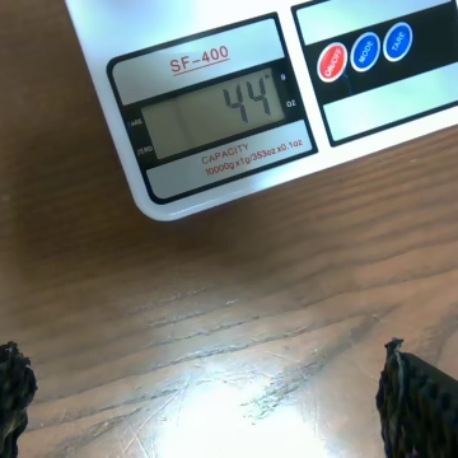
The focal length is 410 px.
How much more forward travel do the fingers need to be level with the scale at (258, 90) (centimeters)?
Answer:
9.1 centimeters in the pointing direction.
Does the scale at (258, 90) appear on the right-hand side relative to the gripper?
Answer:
Yes
